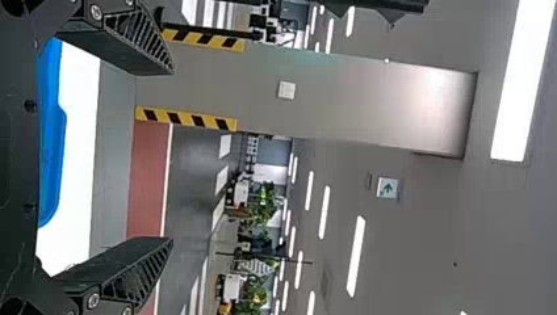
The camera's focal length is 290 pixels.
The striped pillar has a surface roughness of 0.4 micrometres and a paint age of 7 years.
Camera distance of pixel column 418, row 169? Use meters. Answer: Relative to the camera, pixel column 418, row 169 sits at a depth of 3.02 m.
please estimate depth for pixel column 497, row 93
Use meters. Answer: From the lens, pixel column 497, row 93 is about 2.07 m away.
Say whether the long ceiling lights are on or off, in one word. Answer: On
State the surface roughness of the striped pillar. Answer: 0.4 micrometres
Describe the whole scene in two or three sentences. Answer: This is a sideways view of a large indoor space with a grey ceiling, rows of bright strip lights and a wide pillar marked with yellow and black stripes. Green plants and various pieces of equipment stand in the background beyond a dark floor with white markings. Black ribbed gripper fingers reach in from the edge, near a white surface with a blue object on it.
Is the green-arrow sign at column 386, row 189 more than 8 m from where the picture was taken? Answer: no
